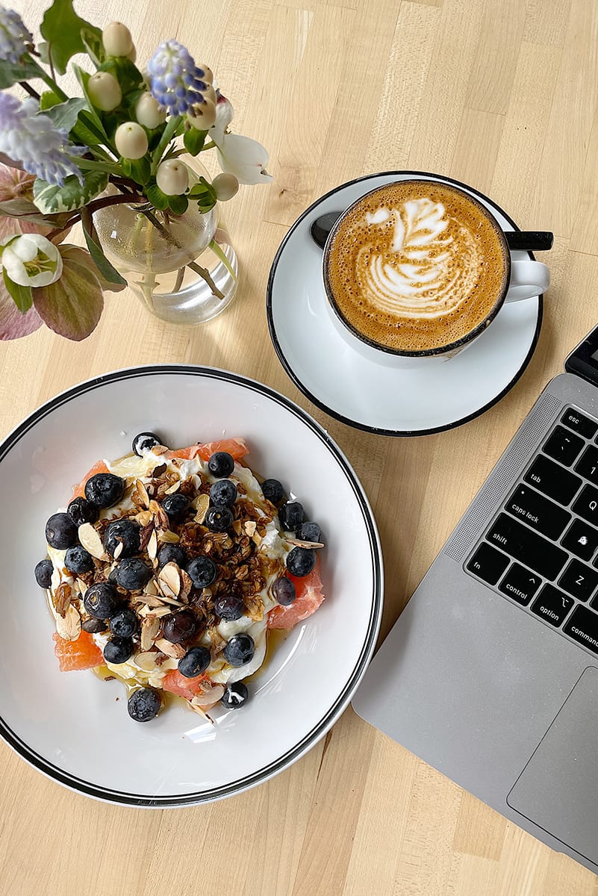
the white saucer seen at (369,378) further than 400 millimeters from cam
yes
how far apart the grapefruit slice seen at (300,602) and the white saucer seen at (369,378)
120 millimeters
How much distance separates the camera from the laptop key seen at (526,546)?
530 millimeters
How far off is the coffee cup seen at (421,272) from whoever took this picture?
514 millimeters
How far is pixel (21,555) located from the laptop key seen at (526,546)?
262 millimeters
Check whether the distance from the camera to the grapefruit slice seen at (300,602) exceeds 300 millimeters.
yes
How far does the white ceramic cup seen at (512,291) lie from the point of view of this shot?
509 millimeters
